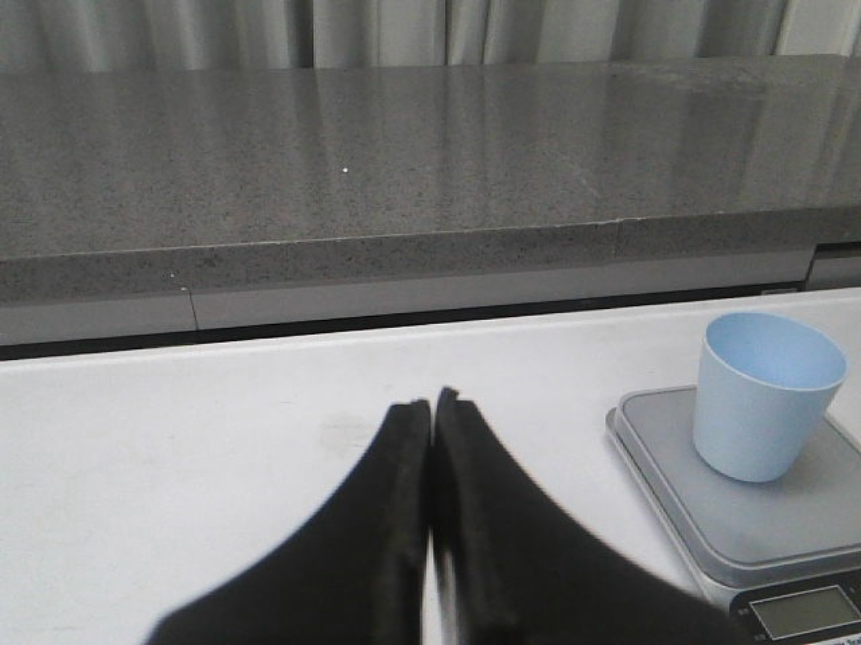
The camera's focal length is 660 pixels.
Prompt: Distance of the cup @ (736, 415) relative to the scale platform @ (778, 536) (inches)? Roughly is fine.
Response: 3 inches or so.

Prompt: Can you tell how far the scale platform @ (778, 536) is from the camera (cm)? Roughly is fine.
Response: About 37 centimetres from the camera.

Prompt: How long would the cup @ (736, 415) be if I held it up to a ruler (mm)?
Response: close to 101 millimetres

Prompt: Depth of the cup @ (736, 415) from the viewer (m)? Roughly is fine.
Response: 0.38 metres, roughly.

